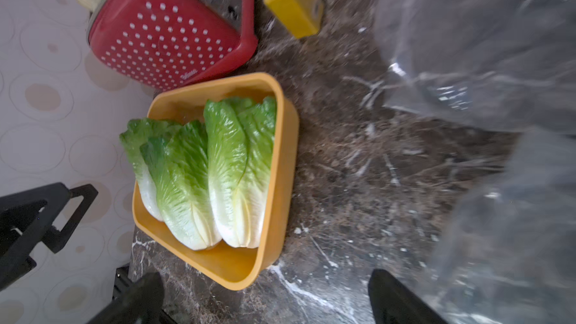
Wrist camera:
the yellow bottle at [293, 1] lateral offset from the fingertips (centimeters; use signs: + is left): -3.0
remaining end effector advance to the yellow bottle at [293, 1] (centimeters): 24.4
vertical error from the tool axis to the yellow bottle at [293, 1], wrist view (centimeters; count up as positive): +13.0
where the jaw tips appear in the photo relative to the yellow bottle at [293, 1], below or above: below
